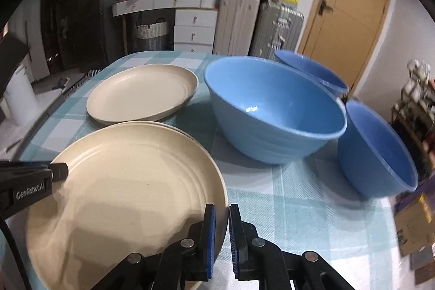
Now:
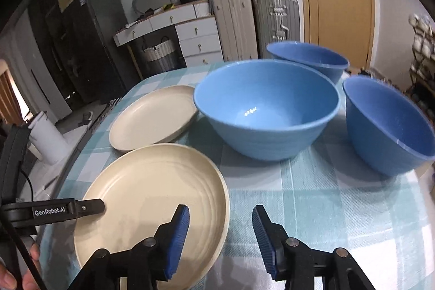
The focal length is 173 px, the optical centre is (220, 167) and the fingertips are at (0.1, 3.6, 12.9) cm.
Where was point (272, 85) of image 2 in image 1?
[279, 89]
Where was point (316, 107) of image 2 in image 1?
[320, 123]
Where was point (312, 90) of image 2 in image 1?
[318, 105]
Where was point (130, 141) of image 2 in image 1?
[109, 111]
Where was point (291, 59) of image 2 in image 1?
[300, 70]
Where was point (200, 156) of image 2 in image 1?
[193, 142]
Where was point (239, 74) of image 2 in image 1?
[251, 68]
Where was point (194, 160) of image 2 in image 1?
[185, 146]
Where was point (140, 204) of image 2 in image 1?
[112, 185]
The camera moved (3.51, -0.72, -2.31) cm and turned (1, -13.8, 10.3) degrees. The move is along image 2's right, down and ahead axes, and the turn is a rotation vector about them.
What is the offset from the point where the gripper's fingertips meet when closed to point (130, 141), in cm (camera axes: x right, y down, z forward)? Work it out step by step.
In image 1: (109, 111)
Lens distortion: too large to triangulate
Estimated depth ≈ 28.6 cm
Right of the camera ≈ -16.6 cm
Down from the camera ≈ -4.9 cm
Offset = (right, down, depth) - fingertips = (-16.6, -4.9, 28.6) - (0.1, 3.6, 12.9) = (-16.7, -8.5, 15.7) cm
Is that point where the fingertips would close? no
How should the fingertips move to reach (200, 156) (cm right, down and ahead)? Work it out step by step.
In image 1: (193, 142)
Lens distortion: small
With the camera's turn undone = (193, 142) rotated by (-1, 13.8, -10.3) degrees = (231, 147)
Disparity in x = 231 - 200 = 31 px
Pixels from centre = 231 - 220 = 11 px
Depth = (focal length × move right - pixels from centre × move ahead) / disparity = (173 × 3.51 - 11 × (-2.31)) / 31 = (607.23 - (-25.41)) / 31 = 632.64 / 31 = 20.4 cm
Right of the camera = (x - centre x) × depth / focal length = (200 - 220) × 20.4 / 173 = -2.4 cm
Down from the camera = (y - centre y) × depth / focal length = (156 - 167) × 20.4 / 173 = -1.3 cm
Offset = (right, down, depth) - fingertips = (-2.4, -1.3, 20.4) - (0.1, 3.6, 12.9) = (-2.5, -4.9, 7.5) cm
Is that point where the fingertips would close? no
